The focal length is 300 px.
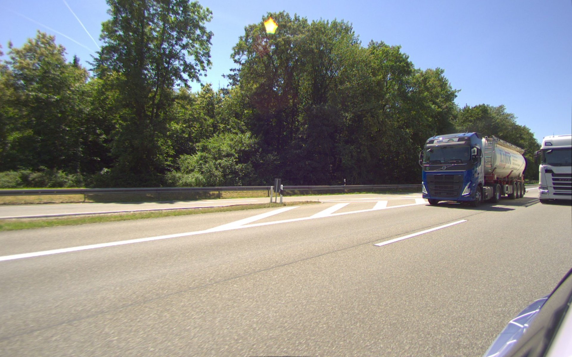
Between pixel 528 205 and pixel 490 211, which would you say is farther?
pixel 528 205

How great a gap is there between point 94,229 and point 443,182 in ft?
49.8

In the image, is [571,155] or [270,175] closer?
[571,155]

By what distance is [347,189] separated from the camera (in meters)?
32.7

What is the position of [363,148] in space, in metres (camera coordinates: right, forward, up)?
(8.96, 32.74, 2.89)

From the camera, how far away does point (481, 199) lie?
15.1 metres

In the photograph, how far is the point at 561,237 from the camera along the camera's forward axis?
7191mm

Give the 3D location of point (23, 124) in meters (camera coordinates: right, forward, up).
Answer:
(-25.04, 28.60, 4.70)

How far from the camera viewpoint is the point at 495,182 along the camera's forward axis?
17361 millimetres

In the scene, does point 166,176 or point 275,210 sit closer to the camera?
point 275,210

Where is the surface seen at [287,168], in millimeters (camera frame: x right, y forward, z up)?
(605, 32909, 677)

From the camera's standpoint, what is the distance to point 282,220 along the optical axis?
10.2m

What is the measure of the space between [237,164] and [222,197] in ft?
30.8

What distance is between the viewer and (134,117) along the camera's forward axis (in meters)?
29.0

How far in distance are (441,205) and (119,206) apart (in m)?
16.3

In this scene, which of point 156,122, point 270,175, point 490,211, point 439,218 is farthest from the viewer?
point 270,175

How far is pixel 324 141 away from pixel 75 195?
2295 cm

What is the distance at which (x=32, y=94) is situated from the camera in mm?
26593

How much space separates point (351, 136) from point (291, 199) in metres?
20.0

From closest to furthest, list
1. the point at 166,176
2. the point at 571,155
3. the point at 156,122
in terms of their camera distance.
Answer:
1. the point at 571,155
2. the point at 156,122
3. the point at 166,176

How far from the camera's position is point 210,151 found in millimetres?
33694

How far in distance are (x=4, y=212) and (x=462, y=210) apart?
62.8 feet

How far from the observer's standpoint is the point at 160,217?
1055 centimetres
